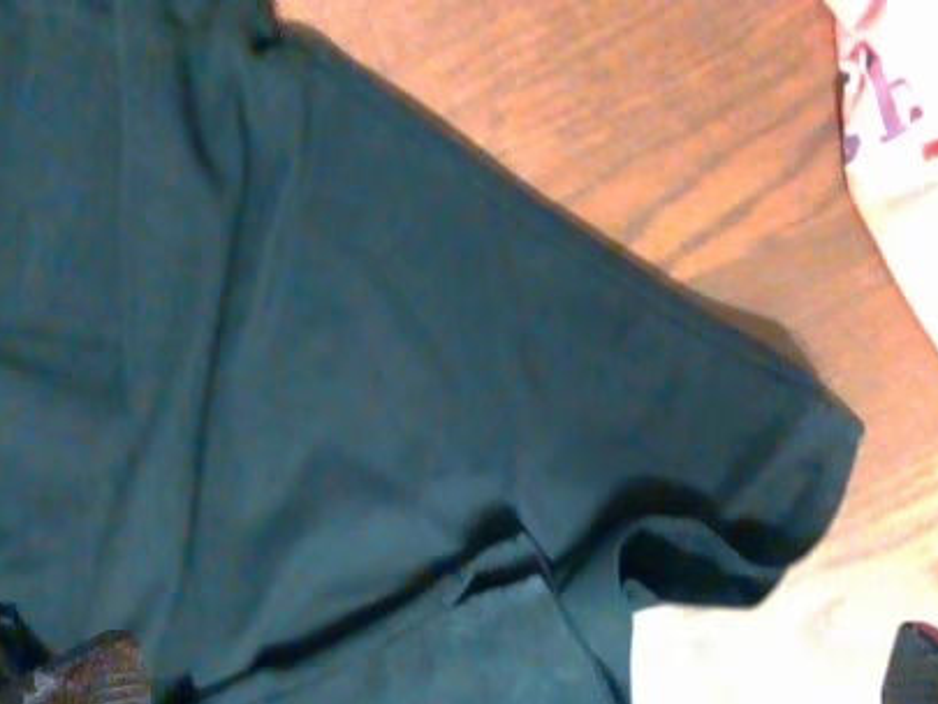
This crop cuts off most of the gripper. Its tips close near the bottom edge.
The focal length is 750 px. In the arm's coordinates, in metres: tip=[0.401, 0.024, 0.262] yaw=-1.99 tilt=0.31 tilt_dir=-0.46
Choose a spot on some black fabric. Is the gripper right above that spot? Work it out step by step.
Black fabric: at (313, 427)
Where the gripper would land: (505, 420)
Error right in the picture ≈ -0.092 m
Error up in the picture ≈ -0.004 m
Picture right, in the arm's axes = (cos(yaw), sin(yaw)) = (cos(-1.99), sin(-1.99)) = (-0.407, -0.913)
Picture up, in the arm's axes = (-sin(yaw), cos(yaw)) = (0.913, -0.407)
Move = error right × picture right + error up × picture up = -0.092 × (-0.407, -0.913) + (-0.004) × (0.913, -0.407) = (0.034, 0.086) m
Target = tip + move = (0.401, 0.024) + (0.034, 0.086) = (0.435, 0.110) m
Length of the move = √(0.034² + 0.086²) = 0.092 m
Lined up (within 0.02 m)? 0.092 ≥ 0.02, so no
